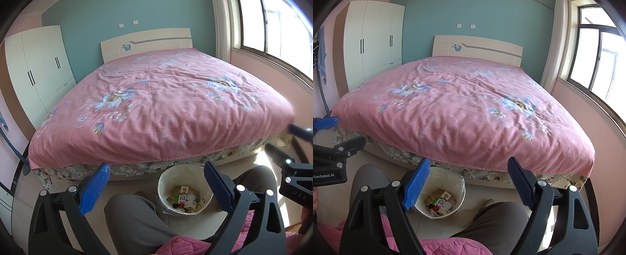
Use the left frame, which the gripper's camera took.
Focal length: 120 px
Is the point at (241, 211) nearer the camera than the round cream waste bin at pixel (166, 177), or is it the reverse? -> the point at (241, 211)
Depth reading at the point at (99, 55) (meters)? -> about 1.906 meters
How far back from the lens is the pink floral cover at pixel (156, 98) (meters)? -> about 0.511 meters
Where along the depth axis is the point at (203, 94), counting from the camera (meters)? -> about 0.482 meters
